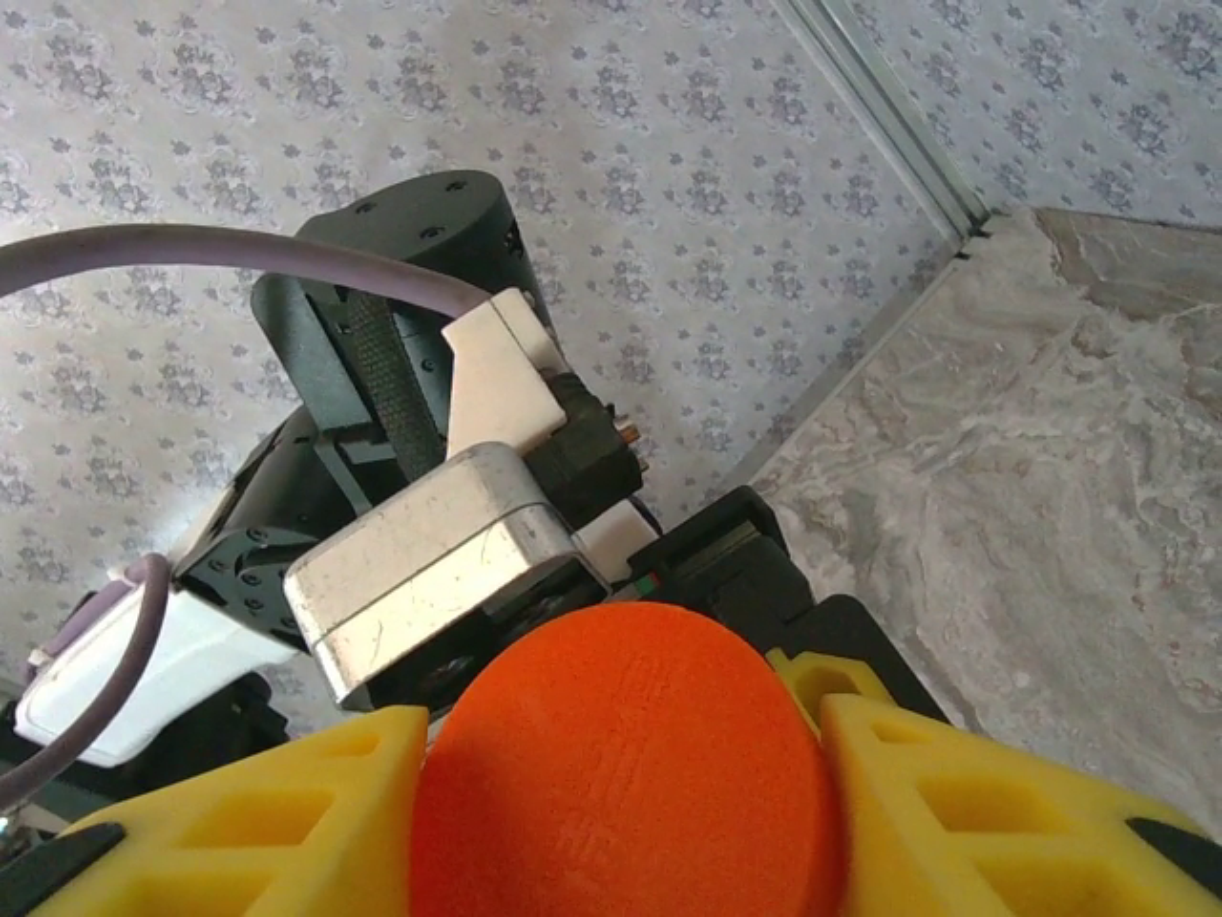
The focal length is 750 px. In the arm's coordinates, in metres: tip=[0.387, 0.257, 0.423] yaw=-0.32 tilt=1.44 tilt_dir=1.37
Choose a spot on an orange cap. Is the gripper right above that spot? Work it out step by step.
Orange cap: pixel (631, 765)
Where the gripper would land: (621, 741)
Offset right in the picture ≈ 0.008 m
Offset up in the picture ≈ -0.010 m
Picture right, in the arm's axes = (cos(yaw), sin(yaw)) = (cos(-0.32), sin(-0.32)) = (0.949, -0.315)
Picture up, in the arm's axes = (-sin(yaw), cos(yaw)) = (0.315, 0.949)
Move = offset right * picture right + offset up * picture up = 0.008 * (0.949, -0.315) + (-0.010) * (0.315, 0.949) = (0.004, -0.012) m
New position = tip + move = (0.387, 0.257) + (0.004, -0.012) = (0.391, 0.245) m
Length of the move = sqrt(0.004^2 + (-0.012)^2) = 0.013 m
Lined up (within 0.02 m)? 0.013 < 0.02, so yes
